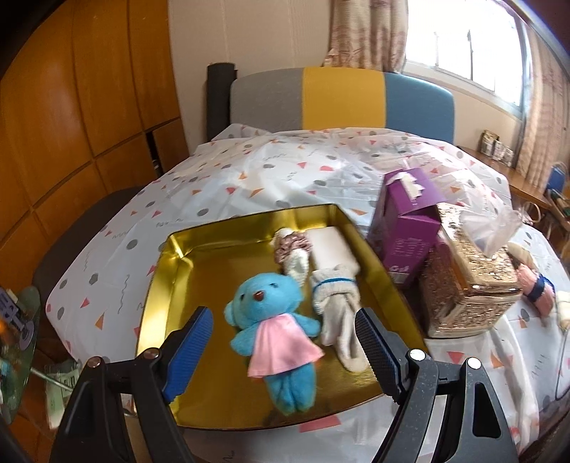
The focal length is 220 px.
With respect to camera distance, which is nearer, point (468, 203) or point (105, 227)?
point (468, 203)

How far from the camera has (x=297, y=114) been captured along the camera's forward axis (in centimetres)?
85.9

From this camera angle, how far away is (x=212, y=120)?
101.5 cm

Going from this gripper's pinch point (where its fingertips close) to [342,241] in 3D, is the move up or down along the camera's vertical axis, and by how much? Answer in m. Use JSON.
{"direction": "up", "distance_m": 0.045}

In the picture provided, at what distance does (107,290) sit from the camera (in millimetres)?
298

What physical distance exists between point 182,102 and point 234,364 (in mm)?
1581

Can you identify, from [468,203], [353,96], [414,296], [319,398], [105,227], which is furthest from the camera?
[353,96]

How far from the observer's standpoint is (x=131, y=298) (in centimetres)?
28.2

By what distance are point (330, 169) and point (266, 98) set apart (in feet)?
2.055

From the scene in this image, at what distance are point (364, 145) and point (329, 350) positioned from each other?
2.579 feet

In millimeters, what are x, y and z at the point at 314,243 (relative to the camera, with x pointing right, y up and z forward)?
(44, 8, 313)

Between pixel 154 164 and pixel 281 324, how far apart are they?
4.231 feet

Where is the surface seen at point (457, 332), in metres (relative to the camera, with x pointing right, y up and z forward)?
(0.210, -0.100, 0.187)

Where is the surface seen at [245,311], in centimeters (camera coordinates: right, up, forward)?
(-3.6, -5.9, 20.0)

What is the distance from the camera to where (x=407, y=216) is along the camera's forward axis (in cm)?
19.9

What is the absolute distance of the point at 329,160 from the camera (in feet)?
1.885

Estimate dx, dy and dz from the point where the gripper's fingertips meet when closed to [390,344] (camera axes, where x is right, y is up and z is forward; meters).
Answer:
(0.045, -0.005, -0.054)

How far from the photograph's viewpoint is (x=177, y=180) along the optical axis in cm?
62.7

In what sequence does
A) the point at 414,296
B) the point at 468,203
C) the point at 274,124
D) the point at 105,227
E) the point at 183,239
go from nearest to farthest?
the point at 414,296 → the point at 183,239 → the point at 468,203 → the point at 105,227 → the point at 274,124

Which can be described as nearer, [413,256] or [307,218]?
[413,256]

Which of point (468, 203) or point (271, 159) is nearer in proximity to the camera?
point (468, 203)

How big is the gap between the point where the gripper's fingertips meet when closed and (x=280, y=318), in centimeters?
7.8

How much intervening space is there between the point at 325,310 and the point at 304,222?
16.5 centimetres

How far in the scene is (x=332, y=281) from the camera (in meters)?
0.227

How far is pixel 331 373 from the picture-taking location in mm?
193

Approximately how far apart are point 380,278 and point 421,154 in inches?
23.20

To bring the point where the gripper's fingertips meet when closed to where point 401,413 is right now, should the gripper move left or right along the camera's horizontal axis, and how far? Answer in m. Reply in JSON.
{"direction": "right", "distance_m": 0.035}
